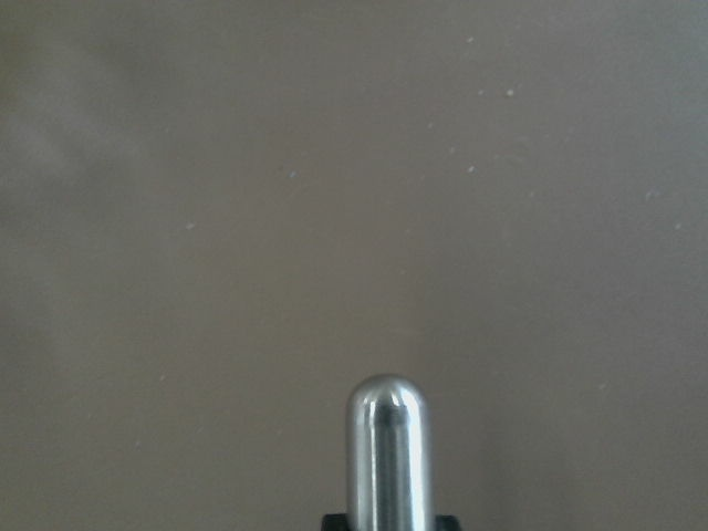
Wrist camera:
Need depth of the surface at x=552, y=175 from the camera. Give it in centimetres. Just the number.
22.9

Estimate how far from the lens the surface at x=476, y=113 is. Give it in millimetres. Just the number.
237

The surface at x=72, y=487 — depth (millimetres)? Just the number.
214

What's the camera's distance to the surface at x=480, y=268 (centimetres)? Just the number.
22.3

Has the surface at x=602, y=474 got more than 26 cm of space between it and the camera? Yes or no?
No

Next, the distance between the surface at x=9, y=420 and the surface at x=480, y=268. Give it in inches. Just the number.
8.4

